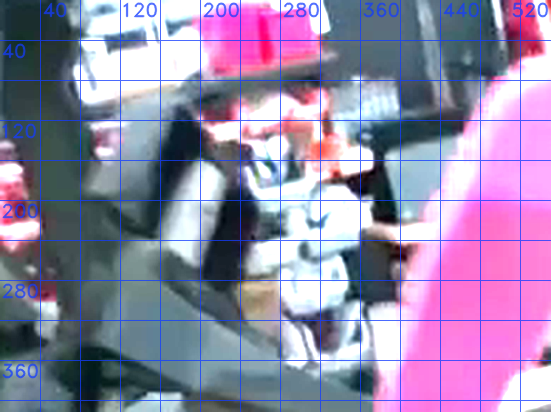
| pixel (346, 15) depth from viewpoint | 451.0 cm |
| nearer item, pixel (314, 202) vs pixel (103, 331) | pixel (103, 331) |
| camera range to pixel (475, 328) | 12.4 cm |
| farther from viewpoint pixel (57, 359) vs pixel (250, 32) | pixel (250, 32) |
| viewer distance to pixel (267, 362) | 19.0 cm |
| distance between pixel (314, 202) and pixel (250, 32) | 46.0 cm |
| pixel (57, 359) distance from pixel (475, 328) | 11.0 cm |
